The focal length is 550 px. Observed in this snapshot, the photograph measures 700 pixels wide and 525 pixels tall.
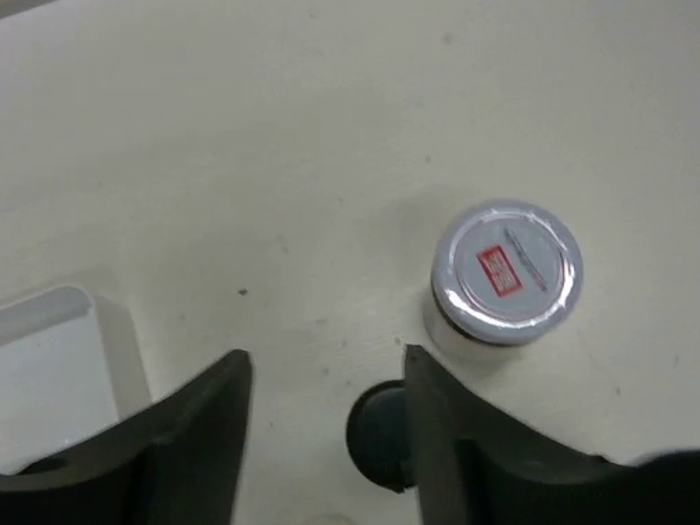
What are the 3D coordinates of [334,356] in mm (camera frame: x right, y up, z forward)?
(-9, -55, 319)

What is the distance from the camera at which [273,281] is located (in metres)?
0.34

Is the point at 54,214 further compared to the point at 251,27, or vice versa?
the point at 251,27

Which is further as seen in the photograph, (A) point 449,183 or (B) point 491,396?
(A) point 449,183

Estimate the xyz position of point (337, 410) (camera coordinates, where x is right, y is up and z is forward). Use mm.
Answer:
(-7, -85, 310)

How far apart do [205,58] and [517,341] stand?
0.29 m

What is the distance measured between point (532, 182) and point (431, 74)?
100mm

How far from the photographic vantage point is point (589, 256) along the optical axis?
12.71 inches

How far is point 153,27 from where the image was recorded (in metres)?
0.40

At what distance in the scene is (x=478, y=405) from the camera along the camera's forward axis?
99mm

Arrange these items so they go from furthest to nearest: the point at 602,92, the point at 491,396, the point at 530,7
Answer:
1. the point at 530,7
2. the point at 602,92
3. the point at 491,396

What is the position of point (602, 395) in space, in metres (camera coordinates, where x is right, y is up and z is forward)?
(0.140, -0.074, 0.299)

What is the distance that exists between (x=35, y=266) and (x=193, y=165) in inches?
4.83

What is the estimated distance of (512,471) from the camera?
63 millimetres

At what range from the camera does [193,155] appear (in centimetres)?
36.6

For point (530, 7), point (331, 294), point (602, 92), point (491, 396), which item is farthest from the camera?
point (530, 7)

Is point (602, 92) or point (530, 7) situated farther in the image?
point (530, 7)

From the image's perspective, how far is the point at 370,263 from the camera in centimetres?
33.4

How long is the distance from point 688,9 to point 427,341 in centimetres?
28.3

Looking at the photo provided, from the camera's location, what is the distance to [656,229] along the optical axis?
325mm

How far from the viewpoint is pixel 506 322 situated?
0.731 ft

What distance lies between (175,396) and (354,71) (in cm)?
31.4

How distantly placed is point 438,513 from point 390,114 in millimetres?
304
